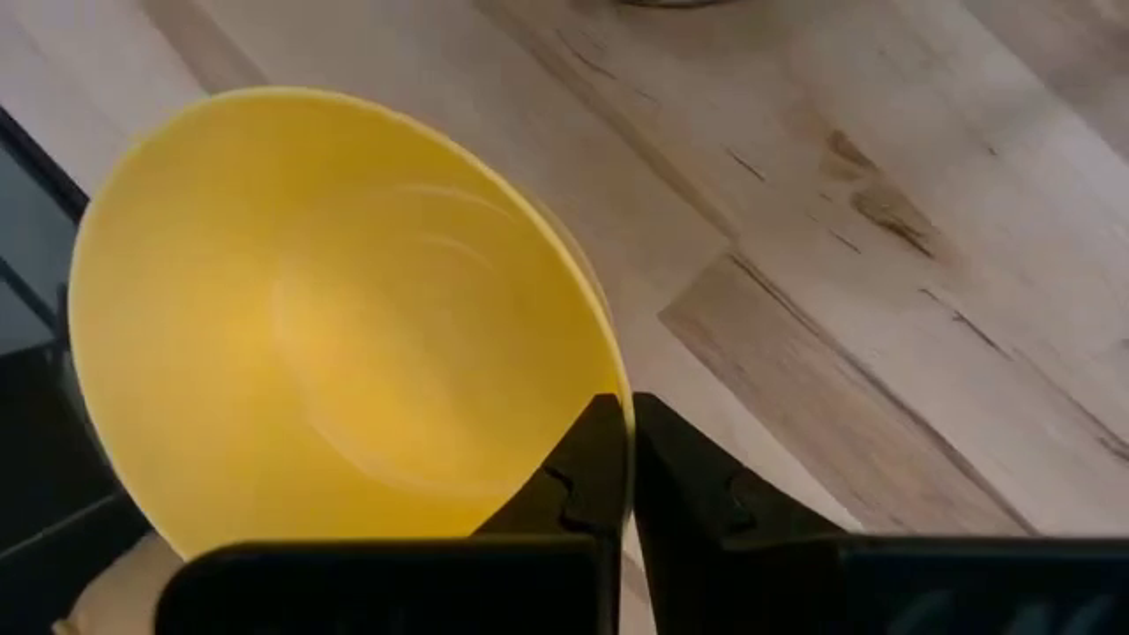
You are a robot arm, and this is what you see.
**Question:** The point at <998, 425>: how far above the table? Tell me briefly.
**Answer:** Its height is 0.0 centimeters.

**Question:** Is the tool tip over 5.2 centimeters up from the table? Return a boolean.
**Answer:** True

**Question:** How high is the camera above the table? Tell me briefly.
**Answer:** The camera is at 20.9 centimeters.

